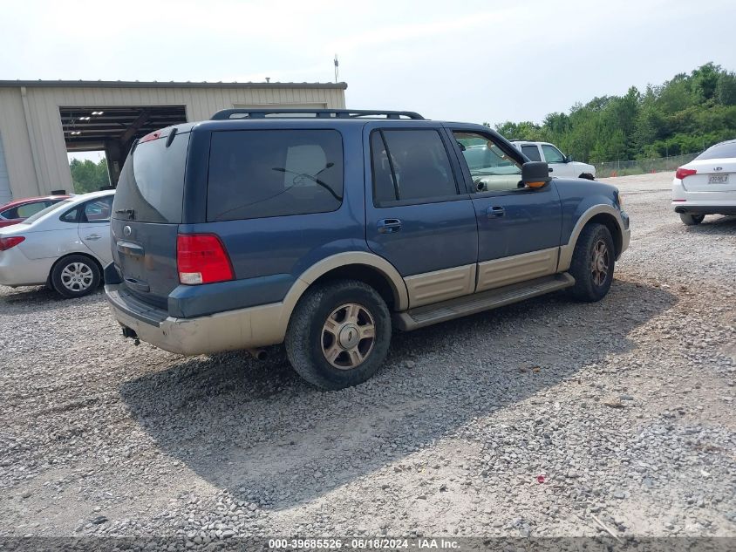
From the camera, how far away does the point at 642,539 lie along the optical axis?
2.62 m

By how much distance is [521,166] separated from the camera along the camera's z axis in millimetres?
5503

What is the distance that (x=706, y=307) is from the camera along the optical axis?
19.0ft

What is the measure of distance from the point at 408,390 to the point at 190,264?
5.97 ft

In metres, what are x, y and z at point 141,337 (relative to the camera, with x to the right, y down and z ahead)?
(-1.64, 0.45, 4.26)

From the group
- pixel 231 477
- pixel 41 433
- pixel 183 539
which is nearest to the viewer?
pixel 183 539

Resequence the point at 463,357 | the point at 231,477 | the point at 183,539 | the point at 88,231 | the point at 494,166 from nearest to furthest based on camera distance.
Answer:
1. the point at 183,539
2. the point at 231,477
3. the point at 463,357
4. the point at 494,166
5. the point at 88,231

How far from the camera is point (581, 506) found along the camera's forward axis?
2.88m

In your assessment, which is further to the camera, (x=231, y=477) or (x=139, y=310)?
(x=139, y=310)

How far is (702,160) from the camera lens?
1039cm

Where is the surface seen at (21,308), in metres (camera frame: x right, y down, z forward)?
(-4.84, 0.45, 8.20)

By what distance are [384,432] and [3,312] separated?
6596 millimetres

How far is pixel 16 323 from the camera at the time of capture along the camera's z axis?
7.25 meters

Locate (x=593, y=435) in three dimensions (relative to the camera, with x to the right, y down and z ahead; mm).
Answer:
(1346, 953, 3507)

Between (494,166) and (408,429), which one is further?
(494,166)

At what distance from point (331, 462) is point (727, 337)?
3607 millimetres

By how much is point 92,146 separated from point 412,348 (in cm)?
3443

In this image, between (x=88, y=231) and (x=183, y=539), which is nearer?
(x=183, y=539)

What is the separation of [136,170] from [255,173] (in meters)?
1.17

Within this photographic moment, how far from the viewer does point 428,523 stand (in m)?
2.83

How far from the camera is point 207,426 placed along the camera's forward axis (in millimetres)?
4052

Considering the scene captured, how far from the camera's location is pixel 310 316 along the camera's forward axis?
4.21 metres

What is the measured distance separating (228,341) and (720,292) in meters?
5.25
